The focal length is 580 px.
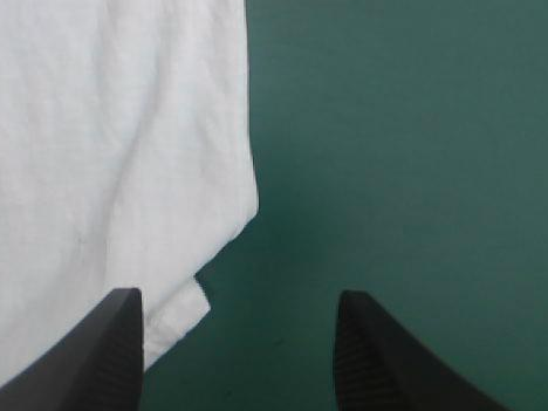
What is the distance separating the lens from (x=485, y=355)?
0.261 m

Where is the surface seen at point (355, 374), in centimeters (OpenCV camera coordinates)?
(1.5, 3.0, 10.8)

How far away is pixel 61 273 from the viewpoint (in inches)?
9.72

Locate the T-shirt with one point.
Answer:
[35,137]

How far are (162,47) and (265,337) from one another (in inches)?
5.26

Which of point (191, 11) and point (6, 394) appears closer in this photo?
point (6, 394)

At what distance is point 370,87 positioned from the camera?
0.820ft

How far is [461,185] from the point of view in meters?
0.255

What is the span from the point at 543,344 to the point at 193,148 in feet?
0.564

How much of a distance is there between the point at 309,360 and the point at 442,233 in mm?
79

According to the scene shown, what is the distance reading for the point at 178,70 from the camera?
0.797ft

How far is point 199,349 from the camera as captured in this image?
0.257 m

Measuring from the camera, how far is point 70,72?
23.9 cm

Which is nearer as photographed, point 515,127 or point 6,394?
point 6,394

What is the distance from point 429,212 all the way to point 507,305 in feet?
0.169

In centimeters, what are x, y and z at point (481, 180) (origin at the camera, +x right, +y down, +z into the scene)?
(8.8, -1.1, 25.5)

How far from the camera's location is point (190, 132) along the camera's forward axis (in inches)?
9.68
